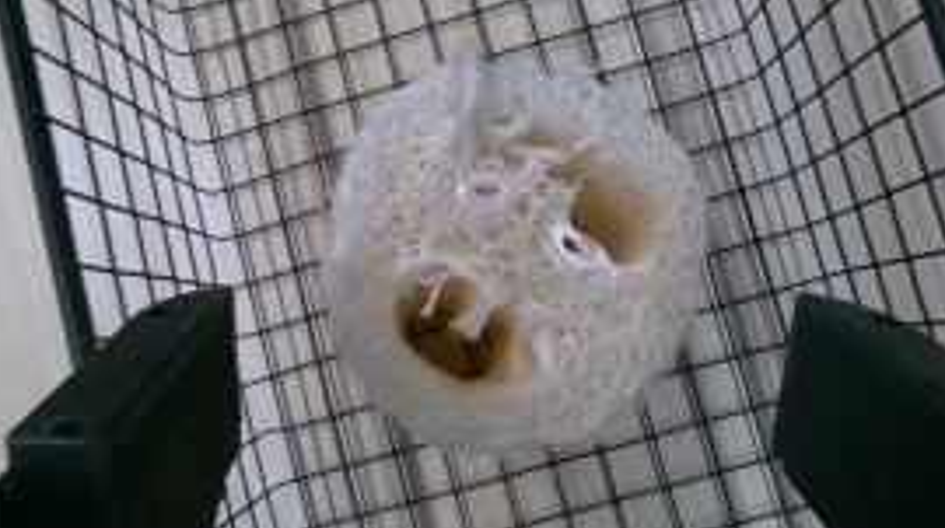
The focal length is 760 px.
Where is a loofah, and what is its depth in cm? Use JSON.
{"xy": [512, 260], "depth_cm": 11.8}
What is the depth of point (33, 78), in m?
0.13
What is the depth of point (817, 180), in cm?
17.5
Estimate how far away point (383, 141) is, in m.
0.11
